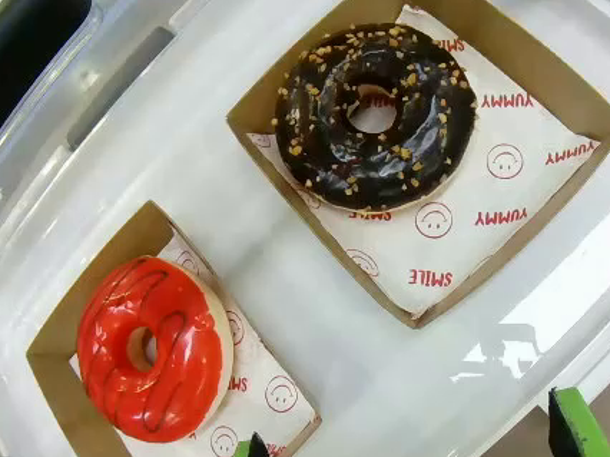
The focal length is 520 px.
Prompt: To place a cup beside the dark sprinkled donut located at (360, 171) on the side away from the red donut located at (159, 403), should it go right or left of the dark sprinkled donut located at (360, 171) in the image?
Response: right

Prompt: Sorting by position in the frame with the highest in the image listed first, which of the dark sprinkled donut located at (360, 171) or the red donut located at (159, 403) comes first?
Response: the dark sprinkled donut

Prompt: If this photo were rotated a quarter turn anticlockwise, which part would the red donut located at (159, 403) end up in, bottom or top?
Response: bottom

